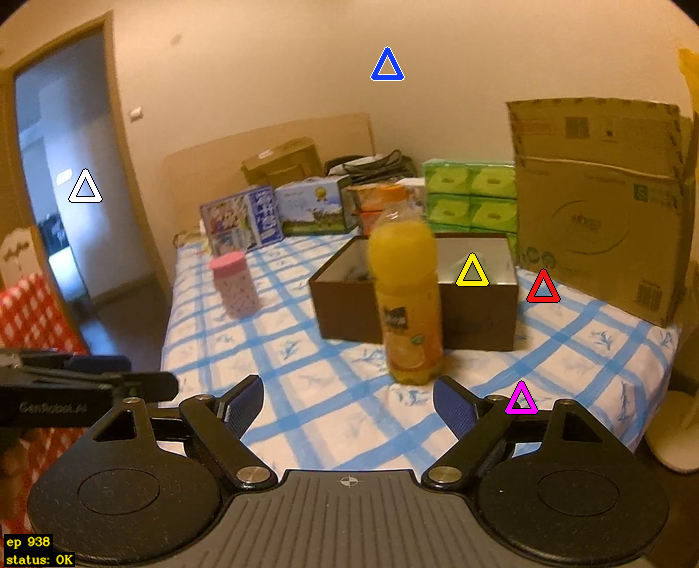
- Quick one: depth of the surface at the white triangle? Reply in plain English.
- About 2.146 meters.
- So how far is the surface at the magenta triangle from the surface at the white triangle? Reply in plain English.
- Looks like 3.414 meters.
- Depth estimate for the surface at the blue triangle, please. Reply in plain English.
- I'd estimate 1.572 meters.
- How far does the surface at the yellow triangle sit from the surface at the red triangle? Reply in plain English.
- Approximately 0.200 meters.
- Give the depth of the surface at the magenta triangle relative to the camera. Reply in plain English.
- It's about 0.380 meters away.
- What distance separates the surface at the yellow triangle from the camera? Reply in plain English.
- Close to 0.571 meters.
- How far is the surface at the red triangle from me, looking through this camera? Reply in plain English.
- 0.619 meters or so.
